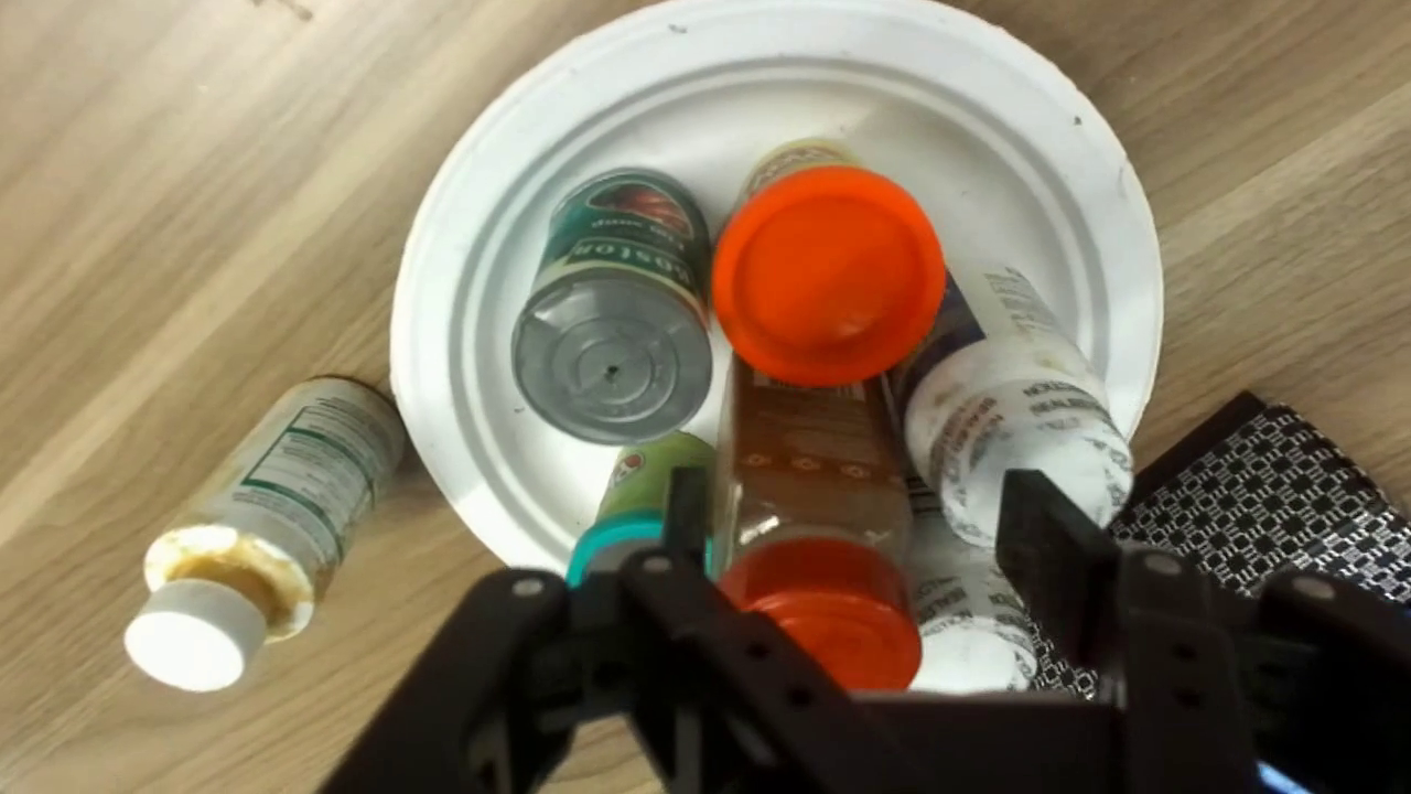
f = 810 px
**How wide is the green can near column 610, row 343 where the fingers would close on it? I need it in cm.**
Around 4 cm across.

